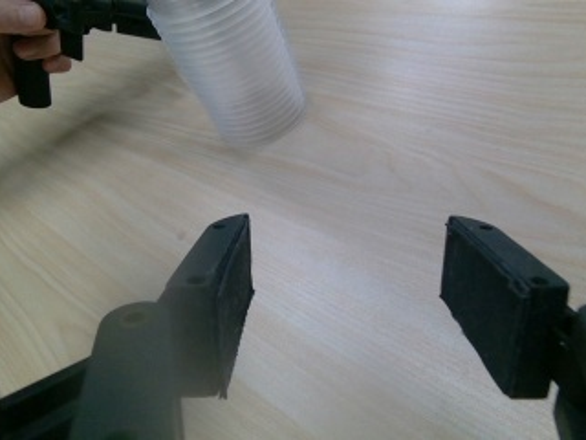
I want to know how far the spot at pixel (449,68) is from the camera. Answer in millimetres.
261 millimetres
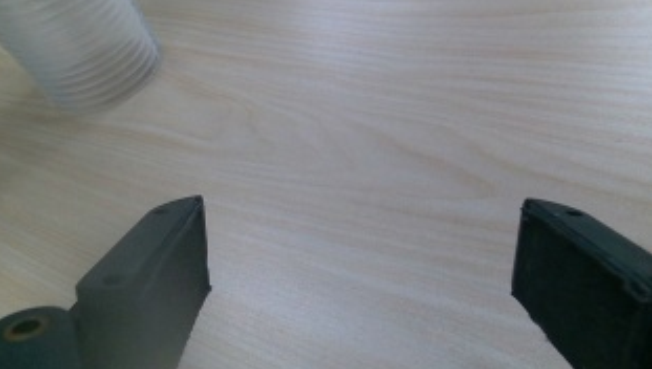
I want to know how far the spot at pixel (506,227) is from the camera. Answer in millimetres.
160 millimetres
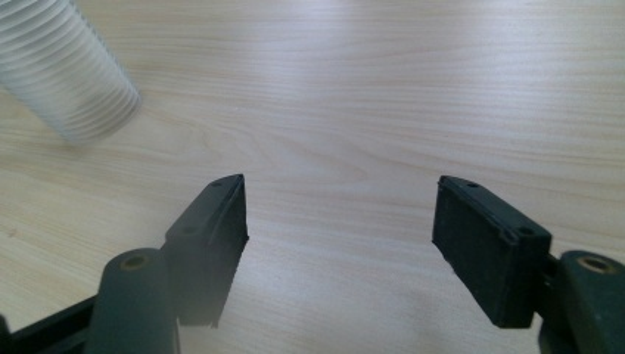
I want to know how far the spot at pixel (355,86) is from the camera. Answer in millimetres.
225 millimetres
